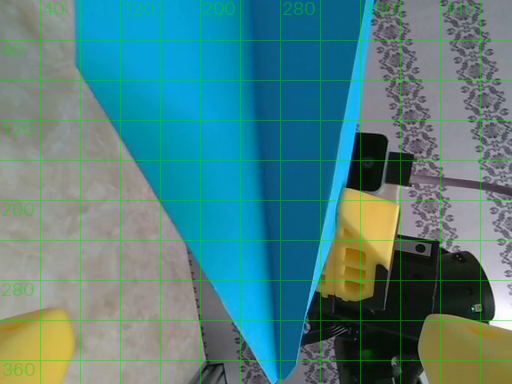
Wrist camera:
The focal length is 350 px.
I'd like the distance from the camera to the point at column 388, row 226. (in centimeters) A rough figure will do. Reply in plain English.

Measured from the camera, the point at column 388, row 226 is 16cm away.

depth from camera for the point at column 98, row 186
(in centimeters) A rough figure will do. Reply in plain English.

The camera sees the point at column 98, row 186 at a depth of 43cm.

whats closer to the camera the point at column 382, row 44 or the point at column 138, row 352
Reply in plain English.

Of the point at column 382, row 44 and the point at column 138, row 352, nearest the camera position is the point at column 138, row 352.

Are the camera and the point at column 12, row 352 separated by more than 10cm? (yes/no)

no

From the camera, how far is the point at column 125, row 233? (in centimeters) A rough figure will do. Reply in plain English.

The distance between the camera and the point at column 125, row 233 comes out to 47cm.

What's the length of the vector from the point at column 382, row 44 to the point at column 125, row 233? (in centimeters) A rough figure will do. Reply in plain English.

The segment joining the point at column 382, row 44 and the point at column 125, row 233 has a length of 62cm.

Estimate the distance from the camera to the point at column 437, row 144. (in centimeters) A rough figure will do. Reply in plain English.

The point at column 437, row 144 sits 69cm from the camera.

